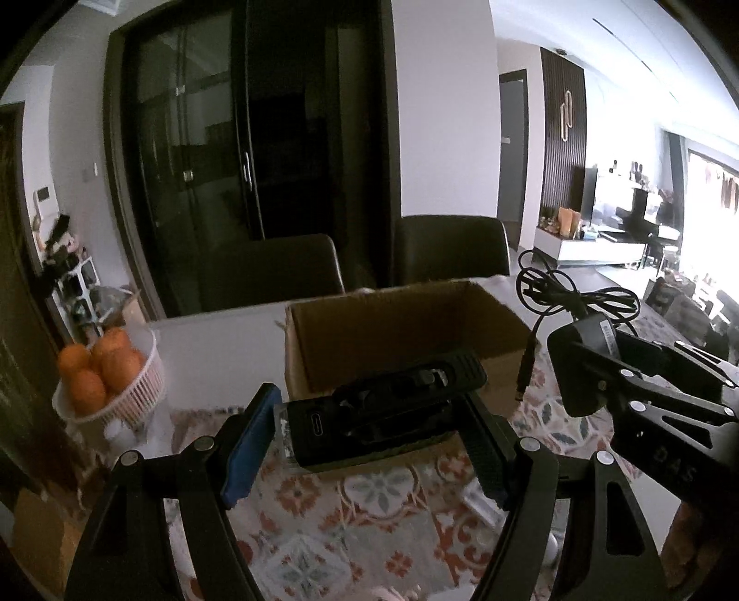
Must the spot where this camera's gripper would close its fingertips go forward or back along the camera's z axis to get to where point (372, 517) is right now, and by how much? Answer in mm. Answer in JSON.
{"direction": "forward", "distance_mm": 110}

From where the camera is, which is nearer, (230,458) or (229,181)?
(230,458)

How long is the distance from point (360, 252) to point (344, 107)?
2.841 feet

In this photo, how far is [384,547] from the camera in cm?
21.0

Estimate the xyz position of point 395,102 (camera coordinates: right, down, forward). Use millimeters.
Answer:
(135, -994, 1059)

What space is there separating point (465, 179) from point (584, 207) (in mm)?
2139

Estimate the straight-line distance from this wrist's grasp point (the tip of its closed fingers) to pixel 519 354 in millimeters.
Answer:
162

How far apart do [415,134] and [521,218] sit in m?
2.052

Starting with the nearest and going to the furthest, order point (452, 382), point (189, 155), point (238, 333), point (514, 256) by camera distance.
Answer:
point (452, 382), point (238, 333), point (189, 155), point (514, 256)

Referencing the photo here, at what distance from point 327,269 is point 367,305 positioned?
0.367 m

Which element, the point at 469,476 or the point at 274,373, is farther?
the point at 274,373

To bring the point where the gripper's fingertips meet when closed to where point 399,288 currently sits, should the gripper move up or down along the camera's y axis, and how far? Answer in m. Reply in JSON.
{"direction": "up", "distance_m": 0.065}

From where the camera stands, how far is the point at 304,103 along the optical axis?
115.1 cm

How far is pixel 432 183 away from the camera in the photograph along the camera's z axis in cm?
131.7

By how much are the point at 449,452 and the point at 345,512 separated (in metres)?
0.136

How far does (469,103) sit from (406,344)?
1.427 metres

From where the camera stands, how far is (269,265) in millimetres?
648

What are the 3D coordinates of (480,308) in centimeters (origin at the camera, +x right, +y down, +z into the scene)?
(13.8, -0.7, 32.5)

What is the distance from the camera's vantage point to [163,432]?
0.233 meters

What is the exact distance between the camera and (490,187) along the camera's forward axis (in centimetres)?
137.8

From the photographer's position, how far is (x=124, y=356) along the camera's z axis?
303mm

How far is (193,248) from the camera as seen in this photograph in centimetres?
137.1

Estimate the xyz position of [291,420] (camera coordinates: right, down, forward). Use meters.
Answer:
(-0.027, 0.038, 0.093)

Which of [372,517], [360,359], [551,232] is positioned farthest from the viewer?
[551,232]

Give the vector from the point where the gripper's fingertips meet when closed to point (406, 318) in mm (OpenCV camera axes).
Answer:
(49, -29, 214)

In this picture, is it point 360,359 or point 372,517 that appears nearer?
point 372,517

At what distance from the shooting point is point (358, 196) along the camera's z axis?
1.507 metres
